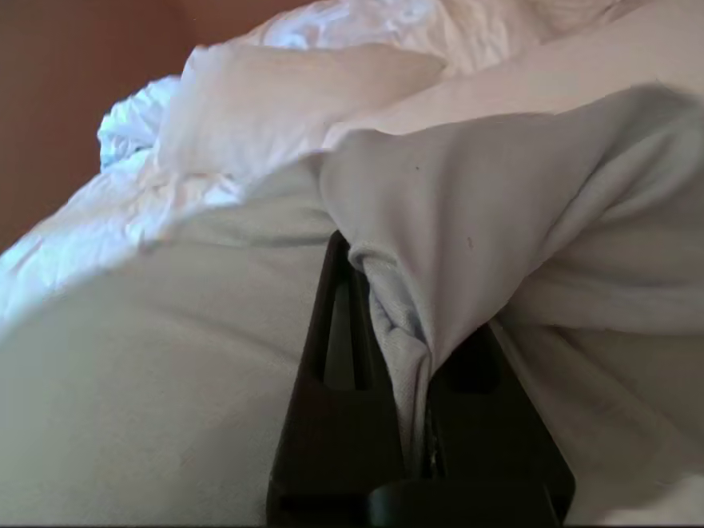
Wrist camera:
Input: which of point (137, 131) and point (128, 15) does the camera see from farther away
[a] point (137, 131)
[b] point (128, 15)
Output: [b] point (128, 15)
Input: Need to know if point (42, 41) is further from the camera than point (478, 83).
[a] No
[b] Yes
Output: [b] Yes
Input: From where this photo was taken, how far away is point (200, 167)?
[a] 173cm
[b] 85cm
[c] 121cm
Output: [c] 121cm
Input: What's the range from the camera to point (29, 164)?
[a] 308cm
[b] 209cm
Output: [b] 209cm
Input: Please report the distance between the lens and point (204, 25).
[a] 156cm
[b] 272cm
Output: [b] 272cm
